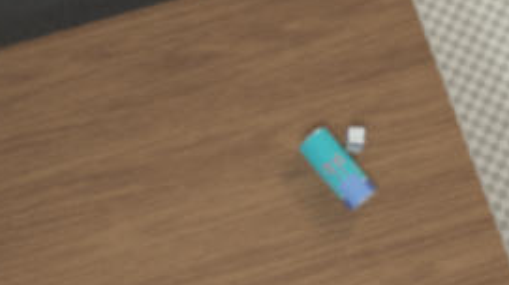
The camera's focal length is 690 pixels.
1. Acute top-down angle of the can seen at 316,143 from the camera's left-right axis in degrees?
52
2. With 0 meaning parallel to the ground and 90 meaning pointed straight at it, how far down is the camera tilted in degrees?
75
